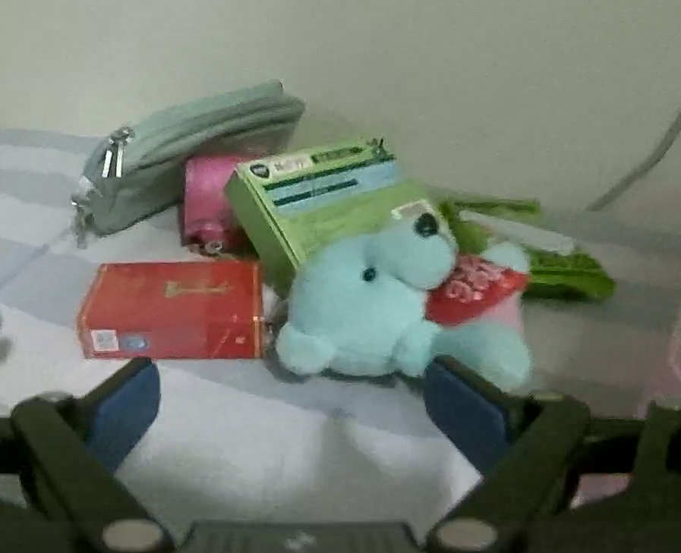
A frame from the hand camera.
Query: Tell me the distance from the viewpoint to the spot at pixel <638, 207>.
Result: 44.1 cm
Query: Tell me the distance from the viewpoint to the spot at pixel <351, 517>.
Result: 17.8 cm
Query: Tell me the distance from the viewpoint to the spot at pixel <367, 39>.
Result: 44.1 cm
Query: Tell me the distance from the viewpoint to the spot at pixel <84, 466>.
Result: 7.0 cm
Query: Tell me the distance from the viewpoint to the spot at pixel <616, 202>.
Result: 44.5 cm
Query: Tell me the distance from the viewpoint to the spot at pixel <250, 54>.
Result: 47.3 cm
